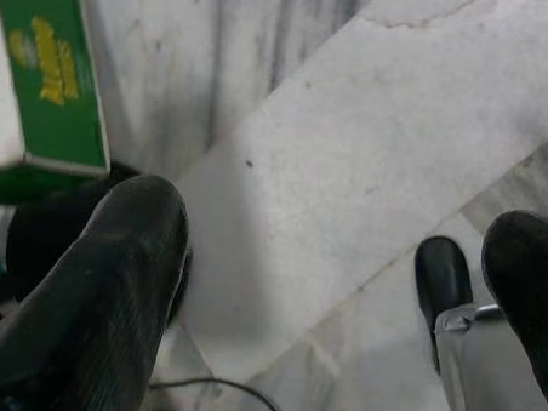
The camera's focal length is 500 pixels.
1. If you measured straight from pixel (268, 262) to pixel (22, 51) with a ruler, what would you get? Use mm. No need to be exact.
398
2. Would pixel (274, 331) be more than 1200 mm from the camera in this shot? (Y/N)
N
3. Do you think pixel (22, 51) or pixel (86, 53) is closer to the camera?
pixel (22, 51)
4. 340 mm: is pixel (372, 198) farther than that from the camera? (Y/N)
Y
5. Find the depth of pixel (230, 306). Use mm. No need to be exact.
709
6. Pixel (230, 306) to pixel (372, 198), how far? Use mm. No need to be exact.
251
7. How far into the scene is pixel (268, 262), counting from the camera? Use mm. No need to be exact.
693
